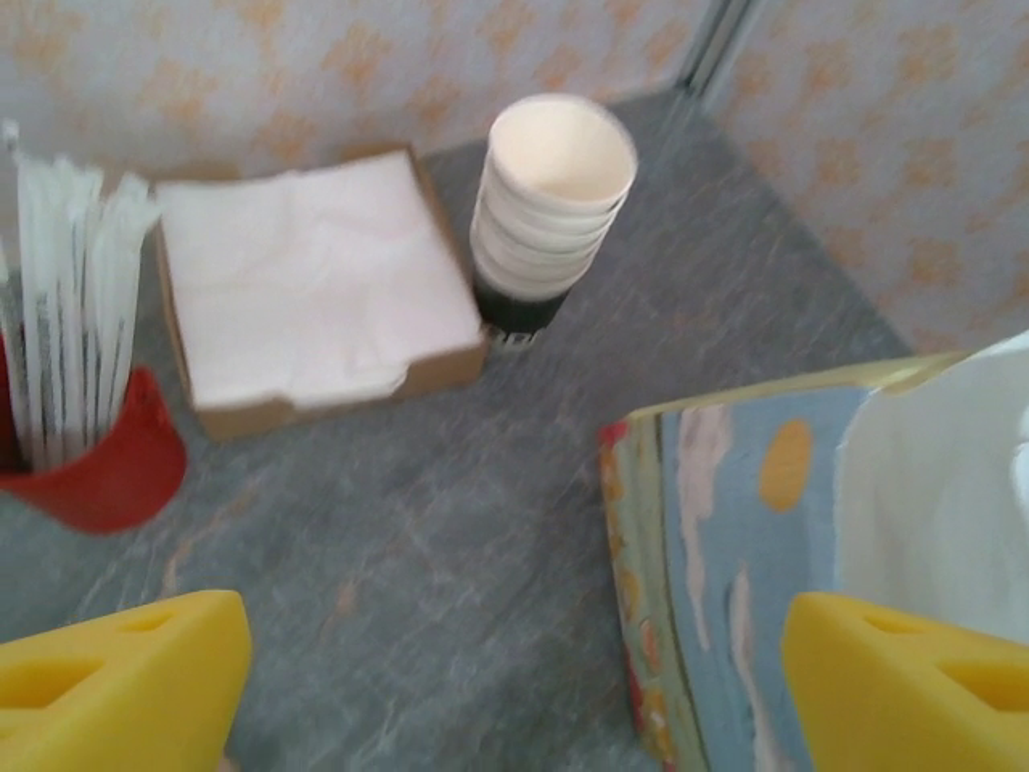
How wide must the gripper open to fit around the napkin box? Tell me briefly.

Around 21.0 centimetres, I'd say.

